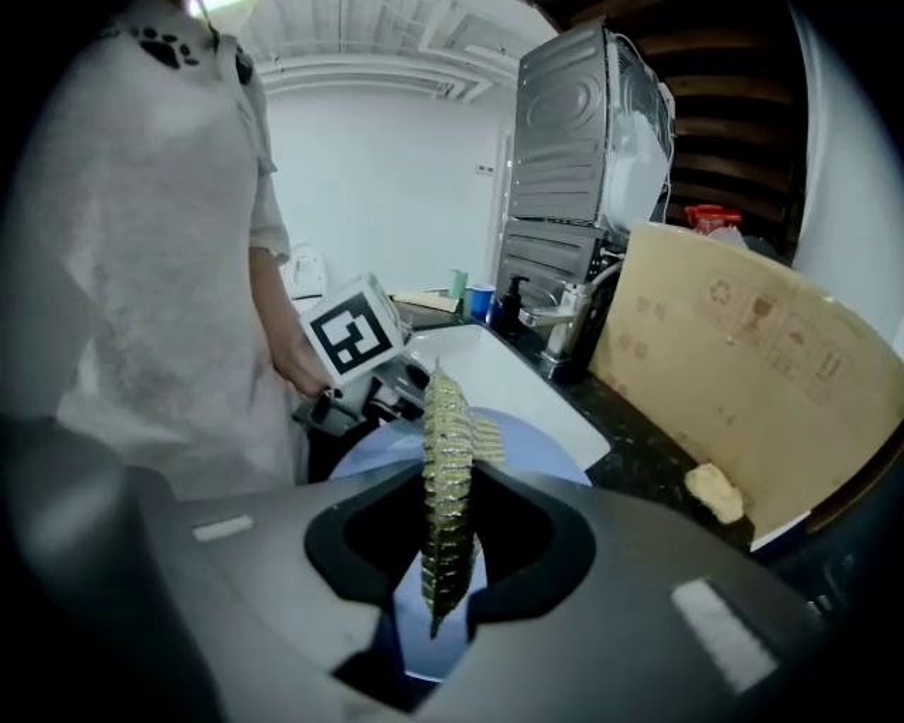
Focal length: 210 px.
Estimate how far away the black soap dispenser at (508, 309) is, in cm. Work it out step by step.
Physical size ≈ 14.3 cm
Edge pixels: (504, 335), (514, 276)
Size in the image = √((514 - 504)² + (335 - 276)²) = 60 px
Distance = focal length × physical size / size in the image = 210 × 14.3 / 60 = 50.0 cm
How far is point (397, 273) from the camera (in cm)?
218.3
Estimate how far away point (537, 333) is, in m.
0.535
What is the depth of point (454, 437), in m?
0.092
